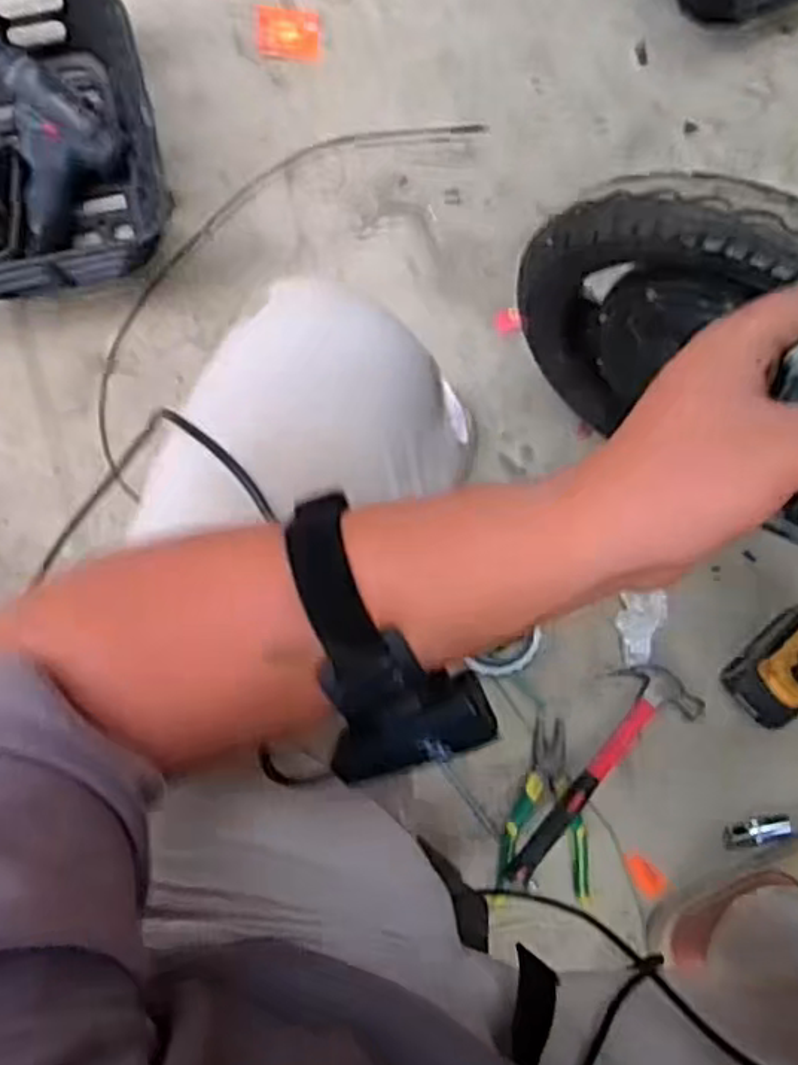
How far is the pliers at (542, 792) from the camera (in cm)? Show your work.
Edges: (539, 716), (584, 903)
Actual span across the line of sight ≈ 20.3 cm
Apparent span = sqrt((584 - 539)^2 + (903 - 716)^2) = 192 px
Focal length ≈ 910 px
Distance = focal length * actual span / apparent span = 910 * 20.3 / 192 = 96.2 cm
